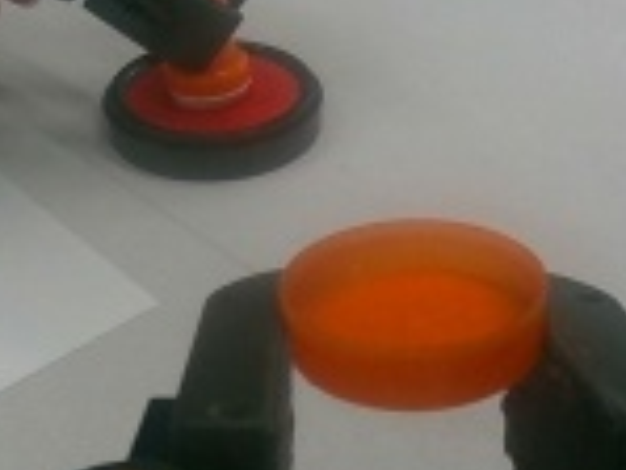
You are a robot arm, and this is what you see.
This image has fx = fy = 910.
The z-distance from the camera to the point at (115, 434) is 7.7 inches.
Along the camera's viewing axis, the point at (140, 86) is 11.6 inches out.
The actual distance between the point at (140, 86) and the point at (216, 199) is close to 2.1 inches.
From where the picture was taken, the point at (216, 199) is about 10.5 inches away.
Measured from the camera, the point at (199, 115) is 11.0 inches away.
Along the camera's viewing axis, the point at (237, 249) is 9.8 inches out.
